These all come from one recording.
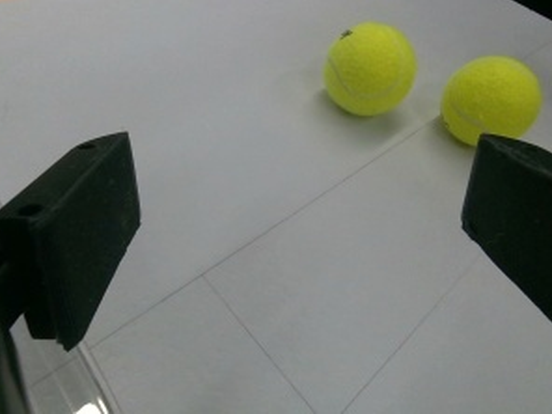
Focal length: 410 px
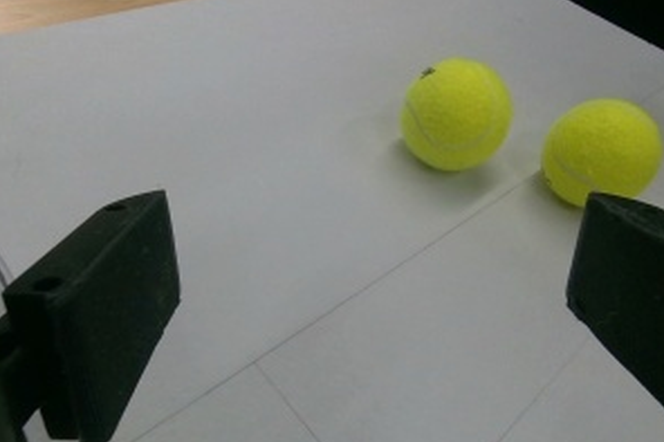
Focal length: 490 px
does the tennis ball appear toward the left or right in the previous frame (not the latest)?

right

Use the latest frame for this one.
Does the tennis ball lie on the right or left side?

right

